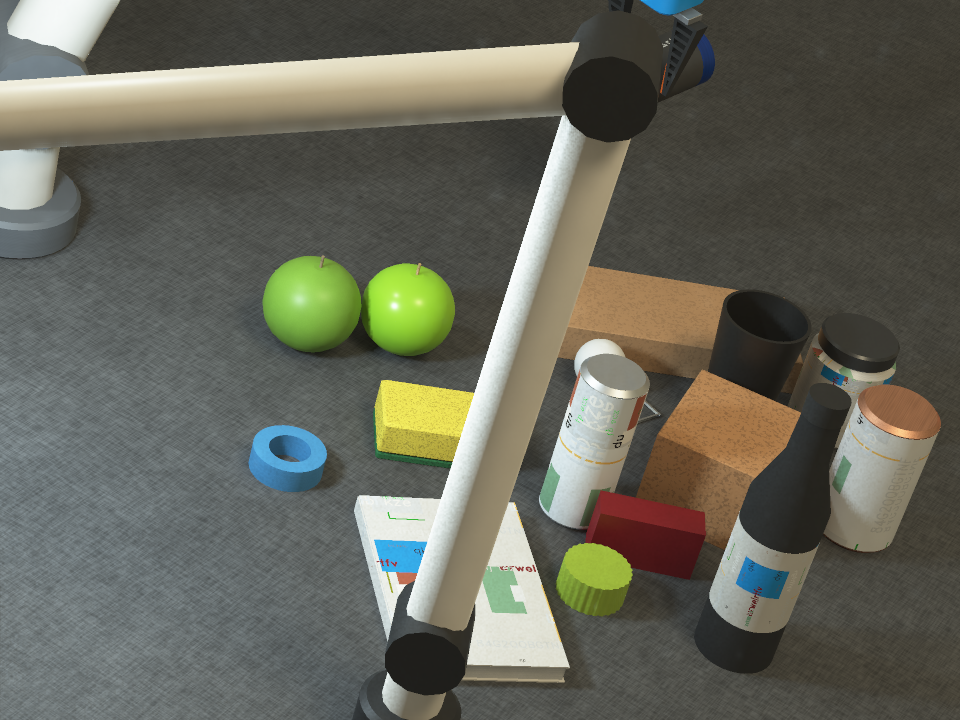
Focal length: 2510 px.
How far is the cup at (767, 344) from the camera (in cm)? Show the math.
Actual span ≈ 6.7 cm
Endpoints: (719, 323), (797, 357)
Span in pixels = √((797 - 719)² + (357 - 323)²) = 85 px
Depth = focal length × actual span / span in pixels = 2510 × 6.7 / 85 = 197.8 cm
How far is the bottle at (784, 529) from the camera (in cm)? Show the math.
Actual span ≈ 5.9 cm
Endpoints: (740, 512), (819, 543)
Span in pixels = √((819 - 740)² + (543 - 512)²) = 85 px
Depth = focal length × actual span / span in pixels = 2510 × 5.9 / 85 = 174.2 cm
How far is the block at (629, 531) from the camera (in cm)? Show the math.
Actual span ≈ 8.5 cm
Endpoints: (590, 523), (701, 547)
Span in pixels = √((701 - 590)² + (547 - 523)²) = 114 px
Depth = focal length × actual span / span in pixels = 2510 × 8.5 / 114 = 187.1 cm
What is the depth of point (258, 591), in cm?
176.3
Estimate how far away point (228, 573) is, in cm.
177.1
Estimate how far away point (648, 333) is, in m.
2.09
